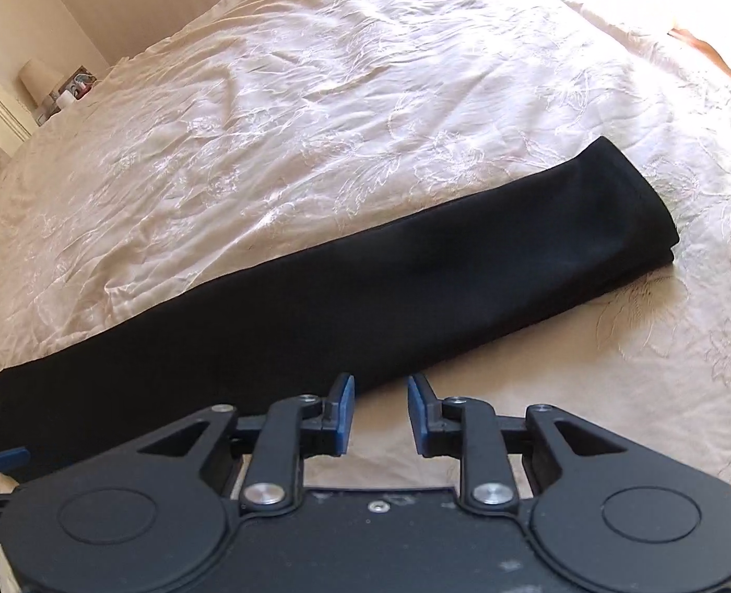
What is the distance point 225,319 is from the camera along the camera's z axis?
279 millimetres

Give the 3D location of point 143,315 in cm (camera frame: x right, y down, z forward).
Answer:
(-20.6, 1.9, 31.6)

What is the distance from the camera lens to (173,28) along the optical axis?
168.0 centimetres

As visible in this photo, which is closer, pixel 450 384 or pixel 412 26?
pixel 450 384

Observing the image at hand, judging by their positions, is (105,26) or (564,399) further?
(105,26)

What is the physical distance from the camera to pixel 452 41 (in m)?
0.371

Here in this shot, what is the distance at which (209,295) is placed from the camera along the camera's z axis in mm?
295

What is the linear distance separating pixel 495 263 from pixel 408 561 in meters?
0.202

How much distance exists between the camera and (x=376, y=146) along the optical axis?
1.014ft

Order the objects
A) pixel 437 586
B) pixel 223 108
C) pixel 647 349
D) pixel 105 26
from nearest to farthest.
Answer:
pixel 437 586
pixel 647 349
pixel 223 108
pixel 105 26

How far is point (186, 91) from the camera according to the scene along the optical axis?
0.588m

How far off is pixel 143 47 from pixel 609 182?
2.700 m

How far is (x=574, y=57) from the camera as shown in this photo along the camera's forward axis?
11.44 inches

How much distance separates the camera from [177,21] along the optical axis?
5.380 feet

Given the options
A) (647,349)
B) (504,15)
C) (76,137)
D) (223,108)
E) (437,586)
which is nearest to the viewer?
(437,586)

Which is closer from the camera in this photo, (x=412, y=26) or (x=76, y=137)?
(x=412, y=26)

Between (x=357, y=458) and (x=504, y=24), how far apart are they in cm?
48.3

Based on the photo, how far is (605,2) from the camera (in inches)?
14.80

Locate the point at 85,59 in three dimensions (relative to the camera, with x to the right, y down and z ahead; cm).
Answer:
(-185.9, -152.9, 166.1)

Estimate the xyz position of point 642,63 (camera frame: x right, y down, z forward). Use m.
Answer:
(0.285, -0.241, 0.267)

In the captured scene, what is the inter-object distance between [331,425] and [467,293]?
149 mm

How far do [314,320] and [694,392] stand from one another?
0.235 metres

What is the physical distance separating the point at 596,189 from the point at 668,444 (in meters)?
0.162
